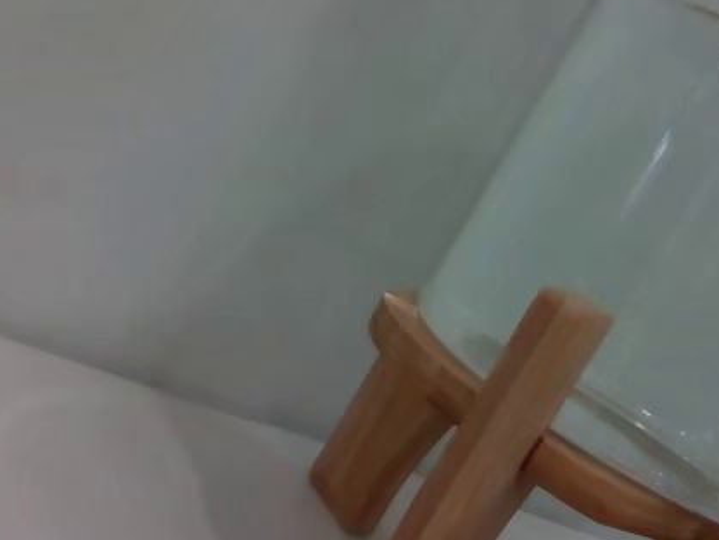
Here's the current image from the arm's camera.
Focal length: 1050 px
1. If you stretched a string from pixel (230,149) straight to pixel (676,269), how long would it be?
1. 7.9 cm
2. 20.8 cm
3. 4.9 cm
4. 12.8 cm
2.
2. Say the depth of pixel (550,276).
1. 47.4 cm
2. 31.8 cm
2.
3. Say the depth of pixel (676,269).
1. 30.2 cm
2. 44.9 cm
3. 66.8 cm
1.
